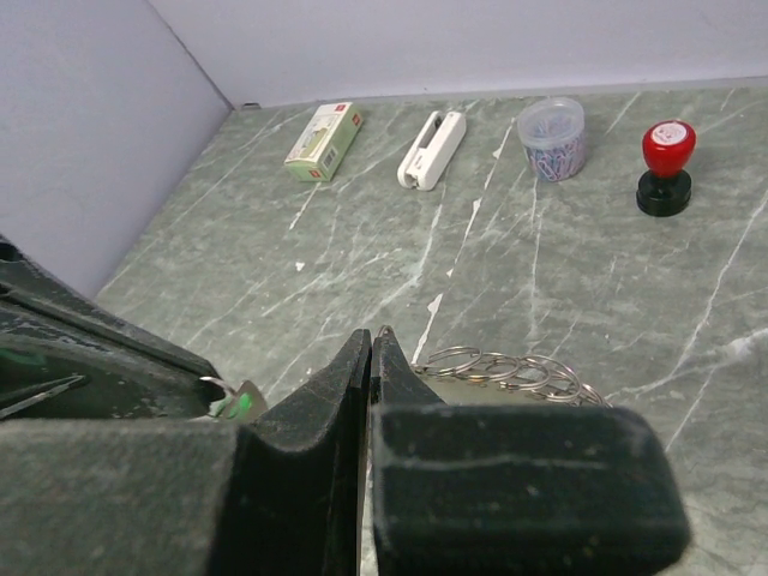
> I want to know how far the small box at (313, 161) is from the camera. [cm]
57.4 cm
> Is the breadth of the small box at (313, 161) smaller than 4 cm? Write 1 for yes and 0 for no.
0
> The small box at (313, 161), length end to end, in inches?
4.7 in
